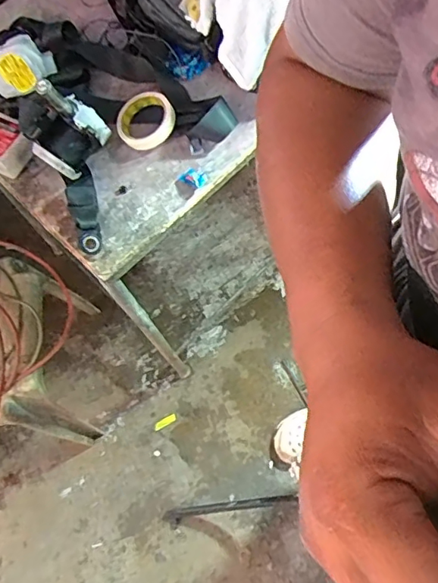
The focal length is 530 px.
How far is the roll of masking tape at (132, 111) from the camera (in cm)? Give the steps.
Opposite edges: (116, 121), (175, 121)
Physical size ≈ 9.9 cm
Size in the image = 175 - 116 = 59 px
Depth = focal length · physical size / size in the image = 530 · 9.9 / 59 = 88.9 cm
